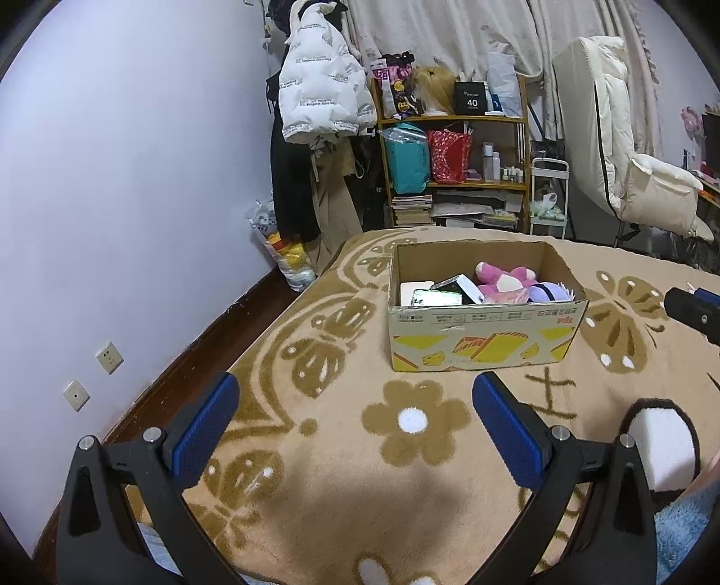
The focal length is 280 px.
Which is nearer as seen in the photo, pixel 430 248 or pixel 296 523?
pixel 296 523

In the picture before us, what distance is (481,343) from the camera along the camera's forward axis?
0.30m

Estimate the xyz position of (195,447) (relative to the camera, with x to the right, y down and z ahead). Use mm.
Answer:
(-48, 46, 64)

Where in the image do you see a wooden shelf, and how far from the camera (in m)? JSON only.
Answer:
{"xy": [455, 119], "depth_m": 1.005}

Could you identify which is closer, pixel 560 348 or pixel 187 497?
pixel 187 497

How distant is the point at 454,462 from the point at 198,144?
130.3cm

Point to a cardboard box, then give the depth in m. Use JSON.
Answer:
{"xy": [482, 335], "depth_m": 0.289}

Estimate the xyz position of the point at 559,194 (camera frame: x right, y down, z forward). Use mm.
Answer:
(991, -484, 1020)

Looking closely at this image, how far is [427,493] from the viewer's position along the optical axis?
0.21m

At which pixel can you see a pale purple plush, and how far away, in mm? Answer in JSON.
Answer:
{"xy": [555, 290], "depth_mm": 282}

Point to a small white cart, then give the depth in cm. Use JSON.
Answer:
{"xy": [547, 198], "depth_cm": 103.3}

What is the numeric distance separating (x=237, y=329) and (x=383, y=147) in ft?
3.59

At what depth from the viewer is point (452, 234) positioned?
2.272 feet

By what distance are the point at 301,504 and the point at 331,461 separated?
0.06 metres

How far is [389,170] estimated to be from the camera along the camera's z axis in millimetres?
1212

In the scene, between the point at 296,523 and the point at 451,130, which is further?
the point at 451,130

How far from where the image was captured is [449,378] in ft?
1.07

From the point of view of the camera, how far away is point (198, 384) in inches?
39.71

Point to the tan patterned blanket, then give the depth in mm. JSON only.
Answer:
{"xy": [342, 450], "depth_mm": 259}

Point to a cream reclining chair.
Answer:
(630,158)

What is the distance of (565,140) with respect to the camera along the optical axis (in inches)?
34.39

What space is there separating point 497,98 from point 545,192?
0.51 metres

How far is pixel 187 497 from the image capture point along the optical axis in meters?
0.21
